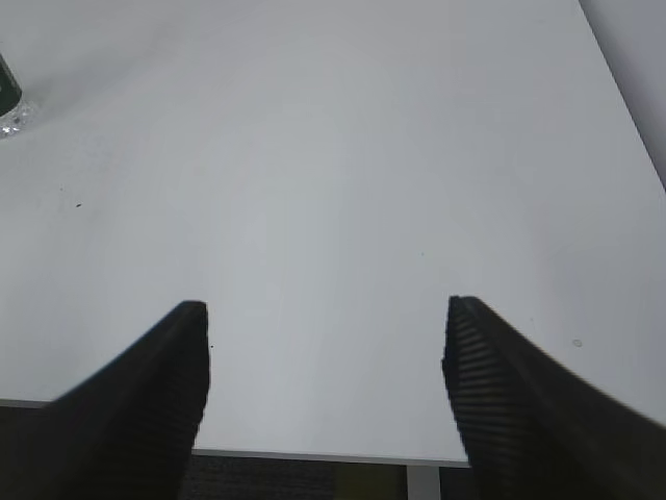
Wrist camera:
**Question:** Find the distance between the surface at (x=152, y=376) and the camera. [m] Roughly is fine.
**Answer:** 0.09 m.

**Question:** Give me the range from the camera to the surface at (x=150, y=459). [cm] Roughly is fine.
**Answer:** 9 cm.

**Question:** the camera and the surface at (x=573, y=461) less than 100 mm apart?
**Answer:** Yes.

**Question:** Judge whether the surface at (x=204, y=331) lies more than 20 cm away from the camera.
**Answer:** No.

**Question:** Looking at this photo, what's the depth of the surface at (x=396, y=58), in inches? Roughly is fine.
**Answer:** 22 in.

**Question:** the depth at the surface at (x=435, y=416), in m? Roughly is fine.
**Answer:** 0.34 m.

